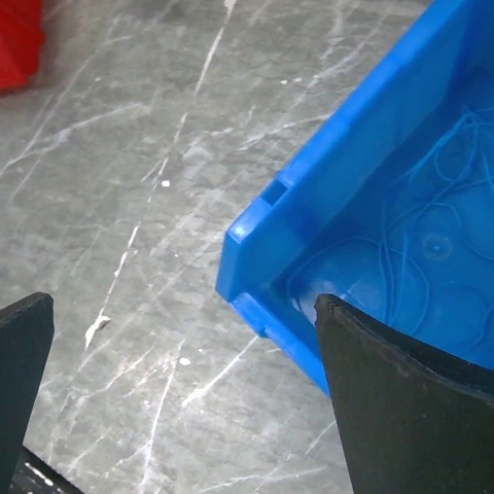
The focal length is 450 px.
[request] Need the left-right offset of the blue plastic bin at (439,213) wrt the fingertips. (in millimeters) A rough figure will do.
[reply] 162 millimetres right.
[request] What distance along the pointing axis separates the jaws from the blue plastic bin at (439,213) in millimeters? A rough figure will do.
[reply] 120 millimetres.
